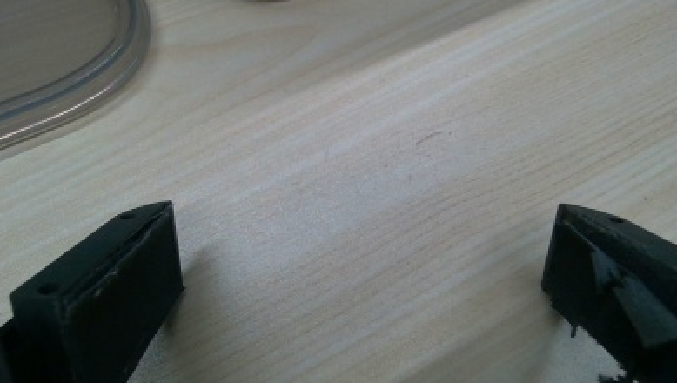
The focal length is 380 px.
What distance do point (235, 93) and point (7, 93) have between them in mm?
75

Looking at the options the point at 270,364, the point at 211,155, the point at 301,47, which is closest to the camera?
the point at 270,364

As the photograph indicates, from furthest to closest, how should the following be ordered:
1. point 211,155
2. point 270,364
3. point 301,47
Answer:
point 301,47
point 211,155
point 270,364

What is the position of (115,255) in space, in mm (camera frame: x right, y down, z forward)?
(-39, 11, 65)

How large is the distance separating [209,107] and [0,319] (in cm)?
7.9

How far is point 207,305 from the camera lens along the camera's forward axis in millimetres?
93

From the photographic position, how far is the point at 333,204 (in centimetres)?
10.7

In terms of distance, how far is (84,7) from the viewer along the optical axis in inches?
5.52

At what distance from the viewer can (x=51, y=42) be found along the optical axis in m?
0.132

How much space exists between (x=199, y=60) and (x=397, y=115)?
0.235ft

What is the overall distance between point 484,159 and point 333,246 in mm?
53

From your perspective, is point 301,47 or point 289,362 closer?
point 289,362

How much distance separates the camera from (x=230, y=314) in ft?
0.304

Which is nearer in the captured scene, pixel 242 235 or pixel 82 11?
pixel 242 235

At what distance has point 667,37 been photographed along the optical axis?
0.139m

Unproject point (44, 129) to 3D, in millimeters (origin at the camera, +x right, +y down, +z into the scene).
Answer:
(-92, -19, 115)

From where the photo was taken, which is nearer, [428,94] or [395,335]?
[395,335]

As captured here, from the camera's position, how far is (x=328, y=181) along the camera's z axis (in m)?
0.110

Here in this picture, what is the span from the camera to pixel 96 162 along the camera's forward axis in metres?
0.112

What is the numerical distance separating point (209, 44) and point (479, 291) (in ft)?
0.393

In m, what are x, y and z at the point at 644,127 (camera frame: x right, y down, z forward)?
(0.096, -0.020, 0.121)

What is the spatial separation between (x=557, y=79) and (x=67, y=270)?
0.146 meters

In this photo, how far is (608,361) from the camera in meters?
0.090
